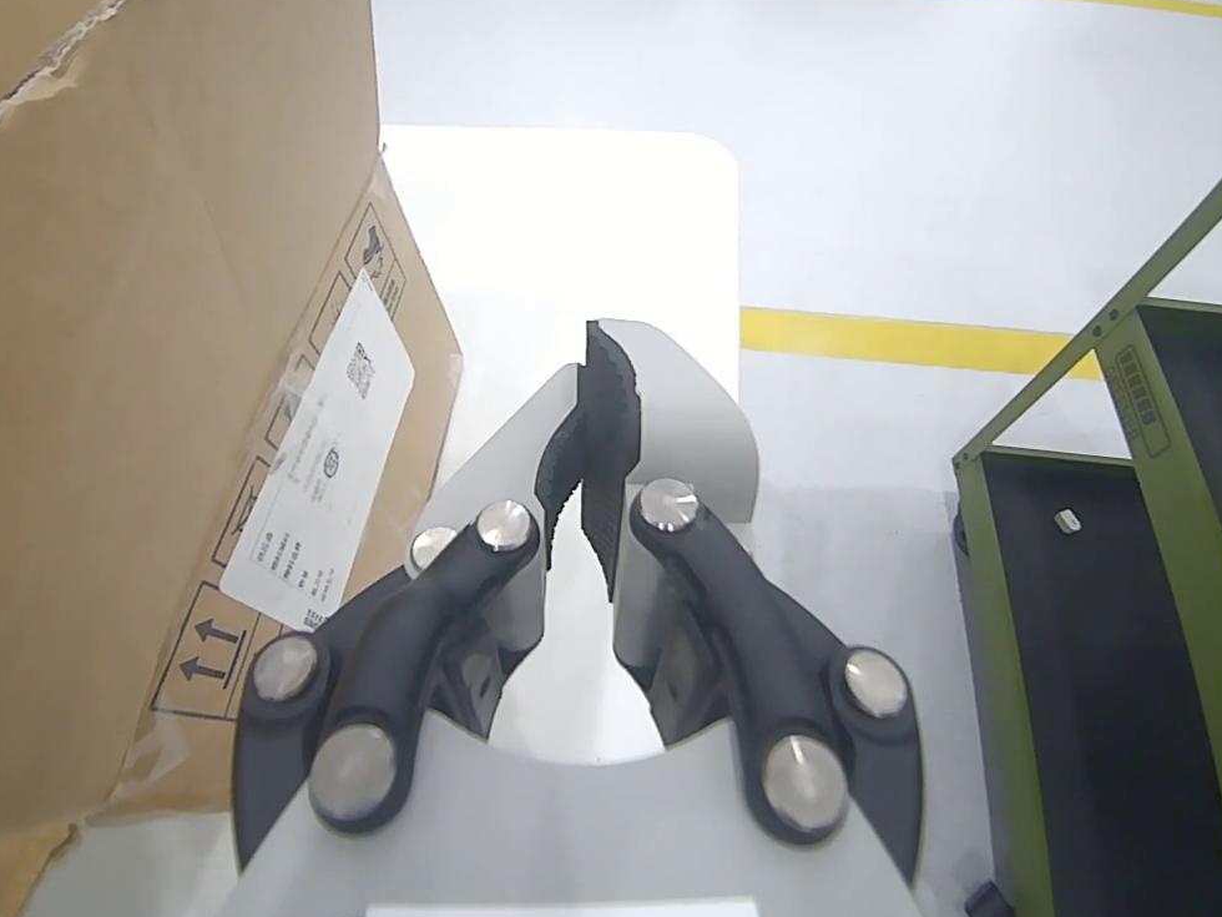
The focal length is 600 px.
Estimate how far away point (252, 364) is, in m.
0.17
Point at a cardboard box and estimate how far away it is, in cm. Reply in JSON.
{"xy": [69, 351], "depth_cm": 9.5}
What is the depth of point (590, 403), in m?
0.12
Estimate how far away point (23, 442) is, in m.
0.09
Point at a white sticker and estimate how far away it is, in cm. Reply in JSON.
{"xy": [291, 562], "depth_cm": 21.1}
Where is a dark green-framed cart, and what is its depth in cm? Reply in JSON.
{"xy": [1193, 653], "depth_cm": 43.0}
